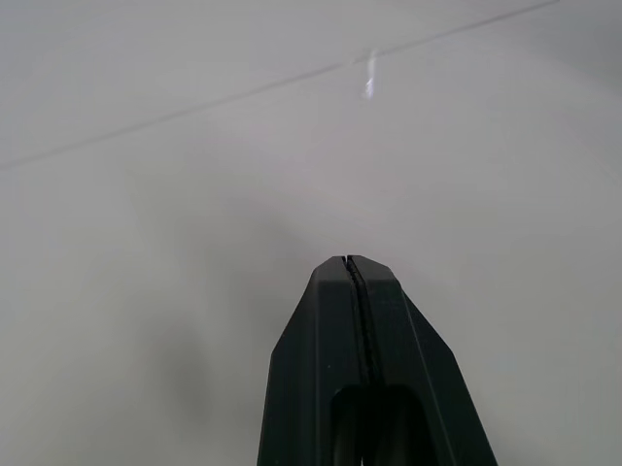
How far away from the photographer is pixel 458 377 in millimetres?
61

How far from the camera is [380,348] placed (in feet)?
0.201

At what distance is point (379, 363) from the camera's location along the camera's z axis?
2.35 inches

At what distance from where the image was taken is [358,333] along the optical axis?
0.214 feet

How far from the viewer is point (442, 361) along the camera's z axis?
0.062 m

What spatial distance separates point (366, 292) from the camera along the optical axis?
72 millimetres

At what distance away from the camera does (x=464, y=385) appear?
0.060 m
